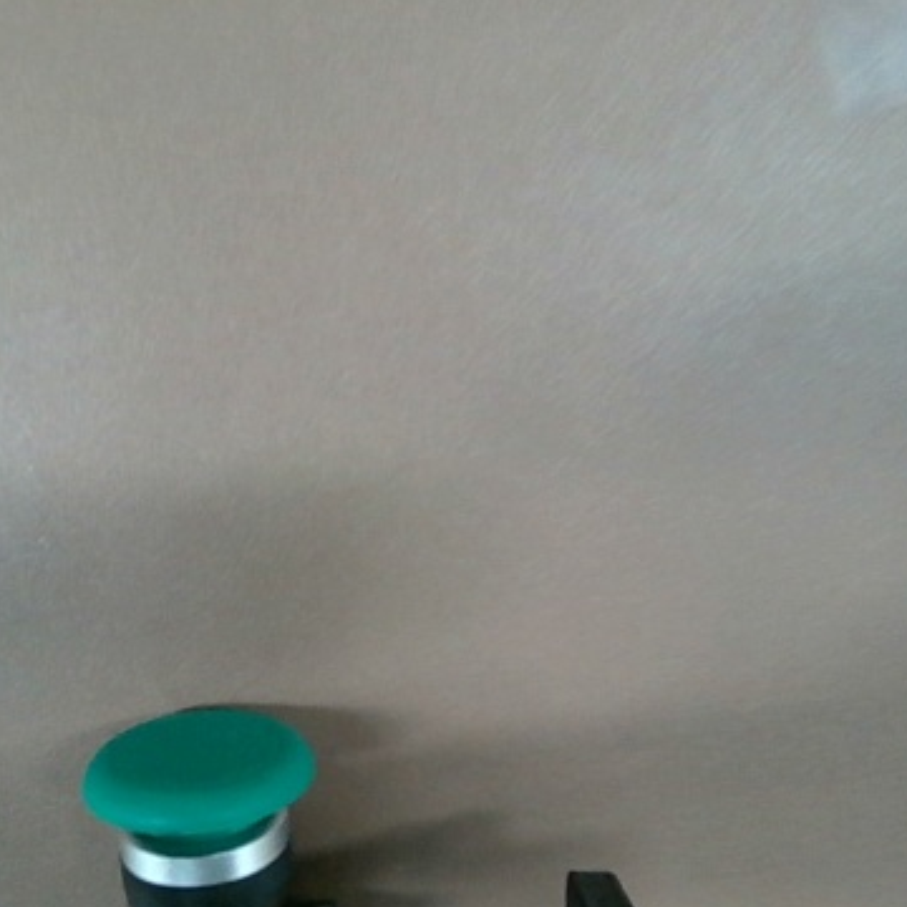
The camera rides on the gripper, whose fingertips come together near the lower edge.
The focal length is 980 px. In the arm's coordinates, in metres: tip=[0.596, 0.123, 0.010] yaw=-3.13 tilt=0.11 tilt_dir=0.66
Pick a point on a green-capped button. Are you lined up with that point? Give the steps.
Green-capped button: pixel (202, 885)
Where the gripper would land: (287, 887)
Gap right in the picture ≈ -0.013 m
Gap up in the picture ≈ 0.005 m
Picture right, in the arm's axes = (cos(yaw), sin(yaw)) = (cos(-3.13), sin(-3.13)) = (-1.000, -0.012)
Picture up, in the arm's axes = (-sin(yaw), cos(yaw)) = (0.012, -1.000)
Move = gap right * picture right + gap up * picture up = -0.013 * (-1.000, -0.012) + 0.005 * (0.012, -1.000) = (0.013, -0.005) m
Goal = tip + move = (0.596, 0.123) + (0.013, -0.005) = (0.609, 0.118) m
Length of the move = sqrt(0.013^2 + (-0.005)^2) = 0.014 m
Lined up (within 0.02 m)? 0.014 < 0.02, so yes
